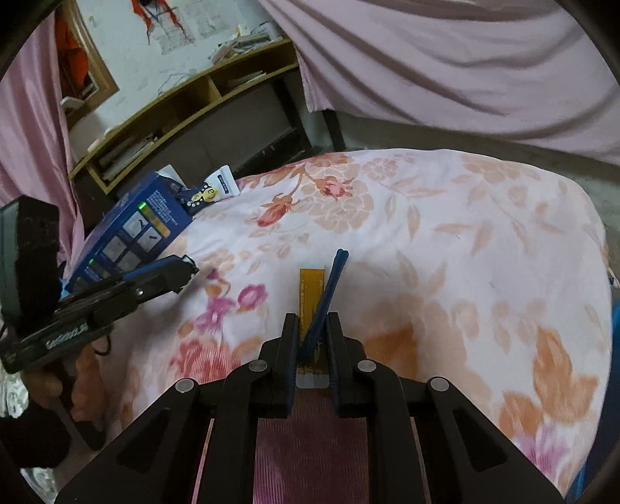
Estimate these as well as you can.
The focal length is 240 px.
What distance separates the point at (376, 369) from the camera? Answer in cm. The z-distance from the camera to the point at (376, 369) is 7.5cm.
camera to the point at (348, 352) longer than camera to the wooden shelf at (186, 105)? No.
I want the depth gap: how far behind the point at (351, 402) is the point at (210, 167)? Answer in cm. Relative to the point at (351, 402), the point at (210, 167) is further back by 102.4cm.
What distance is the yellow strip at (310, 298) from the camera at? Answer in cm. The distance from the camera to the yellow strip at (310, 298) is 12.3cm.
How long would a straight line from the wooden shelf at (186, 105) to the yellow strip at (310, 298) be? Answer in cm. In the real scene, the wooden shelf at (186, 105) and the yellow strip at (310, 298) are separated by 106.2cm, point to point.
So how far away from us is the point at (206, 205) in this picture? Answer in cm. The camera sees the point at (206, 205) at a depth of 28.1cm.
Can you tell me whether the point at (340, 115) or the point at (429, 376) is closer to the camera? Depth-wise, of the point at (340, 115) and the point at (429, 376), the nearer is the point at (429, 376).
